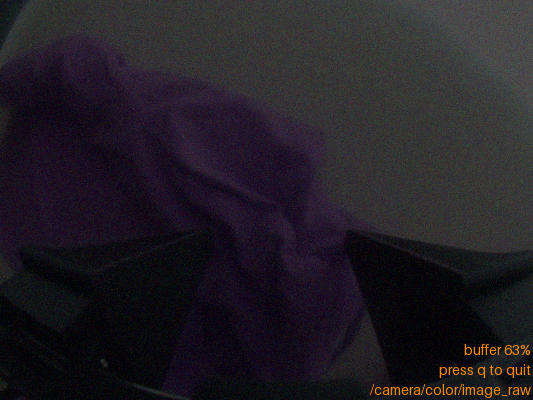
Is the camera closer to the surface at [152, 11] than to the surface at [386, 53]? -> No
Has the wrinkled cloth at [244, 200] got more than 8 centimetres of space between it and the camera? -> Yes
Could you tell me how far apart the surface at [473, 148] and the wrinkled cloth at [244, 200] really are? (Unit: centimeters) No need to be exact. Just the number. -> 15
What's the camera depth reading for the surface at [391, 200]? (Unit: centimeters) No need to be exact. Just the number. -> 14
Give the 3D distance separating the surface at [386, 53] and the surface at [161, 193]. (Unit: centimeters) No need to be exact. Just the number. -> 17
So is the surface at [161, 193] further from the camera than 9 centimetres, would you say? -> Yes
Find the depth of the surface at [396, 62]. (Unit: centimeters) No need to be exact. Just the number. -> 14
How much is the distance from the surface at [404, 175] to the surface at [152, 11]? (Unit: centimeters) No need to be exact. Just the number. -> 27
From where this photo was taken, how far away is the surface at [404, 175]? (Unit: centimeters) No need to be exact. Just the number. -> 14
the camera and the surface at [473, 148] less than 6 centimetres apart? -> No
